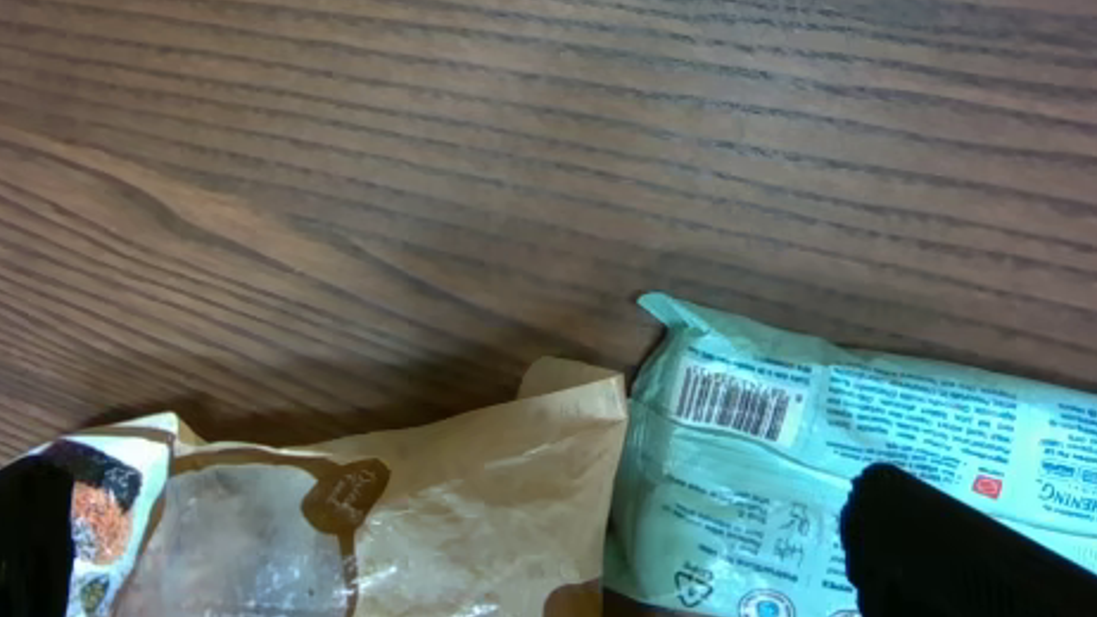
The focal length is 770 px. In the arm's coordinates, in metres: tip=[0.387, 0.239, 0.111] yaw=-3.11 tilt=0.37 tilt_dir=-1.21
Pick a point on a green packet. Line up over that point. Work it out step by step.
Green packet: at (772, 411)
Where the gripper would land: (532, 312)
Error right in the picture ~ 0.058 m
Error up in the picture ~ -0.016 m
Picture right, in the arm's axes = (cos(yaw), sin(yaw)) = (cos(-3.11), sin(-3.11)) = (-1.000, -0.032)
Picture up, in the arm's axes = (-sin(yaw), cos(yaw)) = (0.032, -1.000)
Move = error right * picture right + error up * picture up = 0.058 * (-1.000, -0.032) + (-0.016) * (0.032, -1.000) = (-0.059, 0.014) m
New position = tip + move = (0.387, 0.239) + (-0.059, 0.014) = (0.328, 0.253) m
Length of the move = sqrt((-0.059)**2 + 0.014**2) = 0.061 m
Lined up to begin with (within 0.02 m)? 0.061 >= 0.02, so no
